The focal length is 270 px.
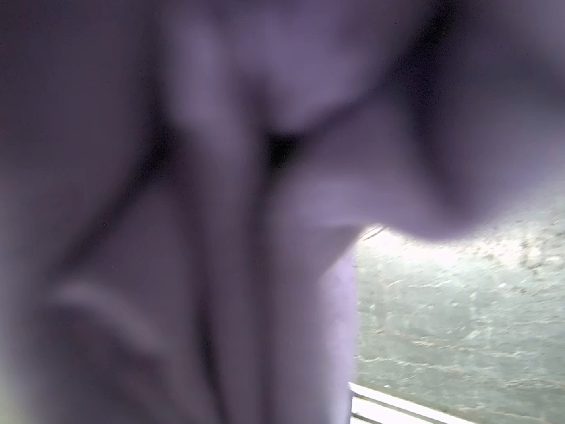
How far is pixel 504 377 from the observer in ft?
0.814

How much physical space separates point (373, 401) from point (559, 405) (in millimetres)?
147

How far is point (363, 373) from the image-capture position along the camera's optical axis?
29.3cm

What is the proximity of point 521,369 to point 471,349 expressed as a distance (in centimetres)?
3.6

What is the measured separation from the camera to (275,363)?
77 mm

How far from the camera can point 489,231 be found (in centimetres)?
20.6

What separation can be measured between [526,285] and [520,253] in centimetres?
2.6

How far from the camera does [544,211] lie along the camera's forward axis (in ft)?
0.627

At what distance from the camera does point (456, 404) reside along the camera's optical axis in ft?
0.899

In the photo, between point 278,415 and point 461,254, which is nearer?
point 278,415

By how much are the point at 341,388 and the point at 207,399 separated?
0.238ft

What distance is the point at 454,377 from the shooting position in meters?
0.263

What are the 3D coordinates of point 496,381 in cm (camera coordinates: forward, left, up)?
(25.2, -18.0, -13.4)

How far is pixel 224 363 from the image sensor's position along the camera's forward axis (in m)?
0.142

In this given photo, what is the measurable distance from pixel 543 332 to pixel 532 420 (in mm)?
88

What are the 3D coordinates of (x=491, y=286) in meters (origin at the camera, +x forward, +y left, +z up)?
(0.222, -0.158, -0.052)

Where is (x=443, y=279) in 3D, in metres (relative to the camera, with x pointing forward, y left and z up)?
(0.230, -0.128, -0.049)

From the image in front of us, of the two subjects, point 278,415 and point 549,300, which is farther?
point 549,300

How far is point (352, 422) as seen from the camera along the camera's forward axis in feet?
1.070

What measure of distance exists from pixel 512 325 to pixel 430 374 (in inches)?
3.26
